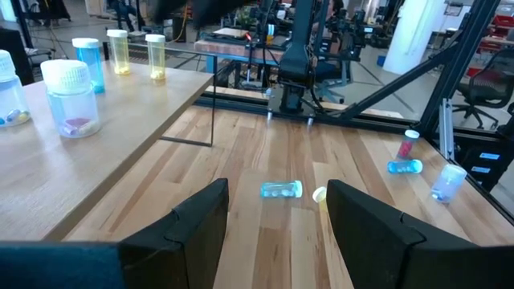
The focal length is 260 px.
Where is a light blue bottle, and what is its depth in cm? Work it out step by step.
Position in the image: (279, 189)
Edges: (261, 189), (302, 189)
Span in pixels = 302 - 261 = 41 px
Physical span ≈ 6.4 cm
Depth = focal length * physical span / span in pixels = 260 * 6.4 / 41 = 40.6 cm
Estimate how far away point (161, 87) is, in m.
0.370
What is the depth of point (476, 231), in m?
0.393
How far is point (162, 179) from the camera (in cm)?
42.0
